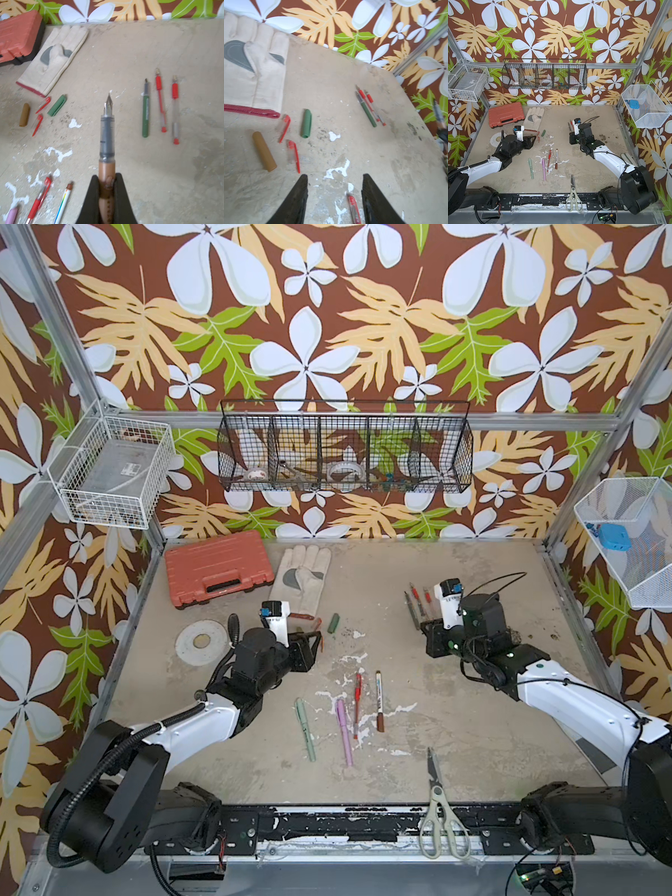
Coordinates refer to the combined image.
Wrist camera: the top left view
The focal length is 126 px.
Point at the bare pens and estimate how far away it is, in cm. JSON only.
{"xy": [145, 110], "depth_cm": 24.6}
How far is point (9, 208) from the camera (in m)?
0.24
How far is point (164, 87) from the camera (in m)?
0.27
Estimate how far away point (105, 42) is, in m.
0.37
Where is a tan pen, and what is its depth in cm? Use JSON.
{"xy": [107, 125], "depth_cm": 8.9}
